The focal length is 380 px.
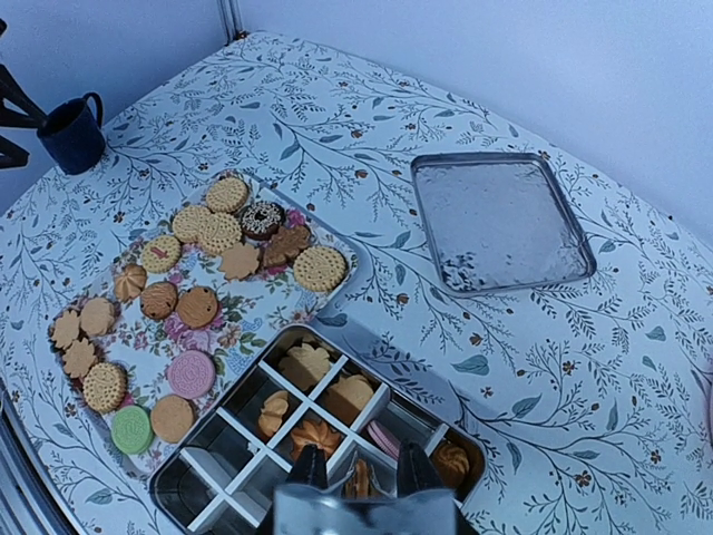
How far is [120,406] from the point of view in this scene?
28.5 centimetres

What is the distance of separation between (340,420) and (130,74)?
27.37 inches

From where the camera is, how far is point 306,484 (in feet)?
0.24

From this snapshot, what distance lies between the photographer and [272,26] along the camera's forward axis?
0.64 m

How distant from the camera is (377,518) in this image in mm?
64

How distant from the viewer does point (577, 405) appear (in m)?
0.29

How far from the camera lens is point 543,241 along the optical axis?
0.38 metres

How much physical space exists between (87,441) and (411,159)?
1.539ft

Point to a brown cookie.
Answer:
[357,485]

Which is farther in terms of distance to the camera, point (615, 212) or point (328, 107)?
point (328, 107)

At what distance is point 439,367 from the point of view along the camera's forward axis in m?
0.32

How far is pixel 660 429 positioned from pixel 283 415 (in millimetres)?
358

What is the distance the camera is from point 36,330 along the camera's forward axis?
1.066 feet

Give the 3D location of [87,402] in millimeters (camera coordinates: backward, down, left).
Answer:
(-276, 129, 252)

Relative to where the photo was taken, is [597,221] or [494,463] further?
[597,221]

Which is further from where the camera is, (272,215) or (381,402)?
(272,215)

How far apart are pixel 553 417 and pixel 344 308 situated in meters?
0.22

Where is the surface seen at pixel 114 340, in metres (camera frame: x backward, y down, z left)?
(-0.320, 0.075, 0.243)
